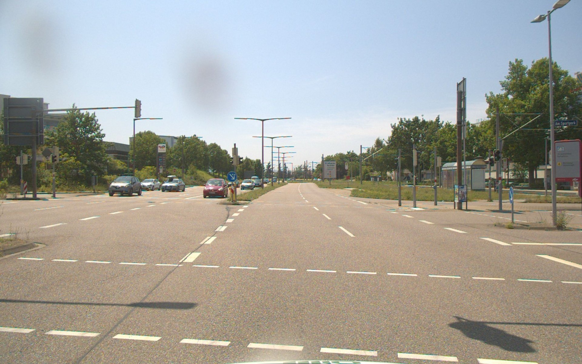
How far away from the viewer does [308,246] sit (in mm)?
11315

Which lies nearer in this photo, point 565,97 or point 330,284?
point 330,284

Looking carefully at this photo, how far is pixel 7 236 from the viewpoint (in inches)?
494

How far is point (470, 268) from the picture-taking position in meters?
8.73

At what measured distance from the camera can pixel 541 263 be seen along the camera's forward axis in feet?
30.5

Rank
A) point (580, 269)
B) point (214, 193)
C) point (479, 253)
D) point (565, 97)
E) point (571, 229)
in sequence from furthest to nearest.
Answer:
point (565, 97) → point (214, 193) → point (571, 229) → point (479, 253) → point (580, 269)

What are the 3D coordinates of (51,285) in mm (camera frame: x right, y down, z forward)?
(-3520, 1465, 7065)

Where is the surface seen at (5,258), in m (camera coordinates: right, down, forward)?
(-5.58, 1.45, 9.43)

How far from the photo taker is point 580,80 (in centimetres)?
6950

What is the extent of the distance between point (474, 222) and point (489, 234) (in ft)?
13.8

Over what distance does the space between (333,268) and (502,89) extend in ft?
198

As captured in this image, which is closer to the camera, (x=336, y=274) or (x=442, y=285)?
(x=442, y=285)

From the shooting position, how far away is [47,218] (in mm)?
18156

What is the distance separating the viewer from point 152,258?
31.4 ft

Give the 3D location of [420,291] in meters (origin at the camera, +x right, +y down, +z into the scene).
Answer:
(1.74, 1.50, 6.84)

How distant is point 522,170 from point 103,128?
61.1 meters

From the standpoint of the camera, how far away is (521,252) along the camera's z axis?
10950 millimetres

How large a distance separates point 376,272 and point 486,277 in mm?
1758

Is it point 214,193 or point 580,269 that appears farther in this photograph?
point 214,193

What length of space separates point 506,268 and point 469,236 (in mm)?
4967

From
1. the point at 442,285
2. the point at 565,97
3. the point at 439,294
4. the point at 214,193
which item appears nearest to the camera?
the point at 439,294

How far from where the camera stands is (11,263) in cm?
875

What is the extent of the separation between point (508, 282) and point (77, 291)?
247 inches
